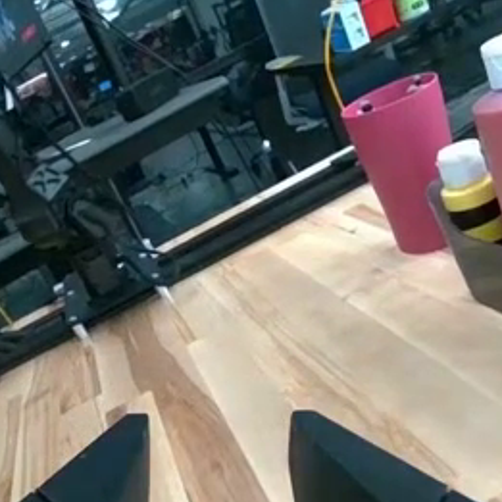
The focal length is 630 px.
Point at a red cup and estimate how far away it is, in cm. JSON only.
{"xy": [395, 118], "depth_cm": 47.2}
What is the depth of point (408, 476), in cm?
7.8
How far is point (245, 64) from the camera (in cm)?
346.7
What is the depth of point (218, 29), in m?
3.67
